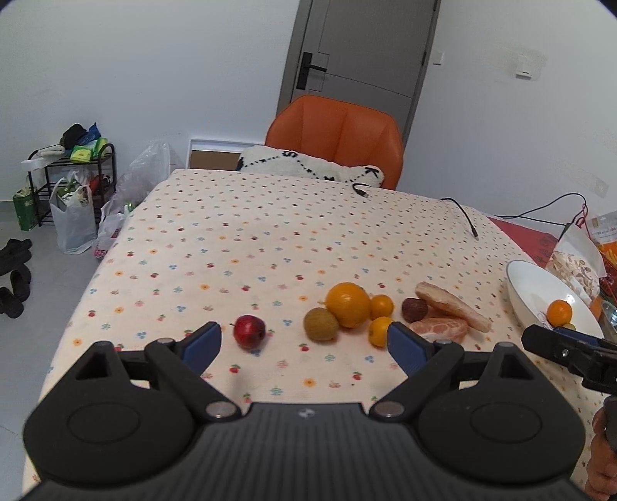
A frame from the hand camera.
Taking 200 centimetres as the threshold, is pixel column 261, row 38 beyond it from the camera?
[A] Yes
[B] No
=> [B]
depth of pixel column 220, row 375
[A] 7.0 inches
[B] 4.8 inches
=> [A]
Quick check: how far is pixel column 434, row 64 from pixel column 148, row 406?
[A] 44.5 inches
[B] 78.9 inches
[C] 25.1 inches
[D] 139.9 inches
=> [B]
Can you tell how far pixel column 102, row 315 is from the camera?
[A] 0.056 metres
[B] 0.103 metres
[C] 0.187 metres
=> [C]
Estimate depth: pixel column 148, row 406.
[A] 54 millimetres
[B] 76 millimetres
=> [A]
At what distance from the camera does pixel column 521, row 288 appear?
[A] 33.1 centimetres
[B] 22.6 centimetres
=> [A]
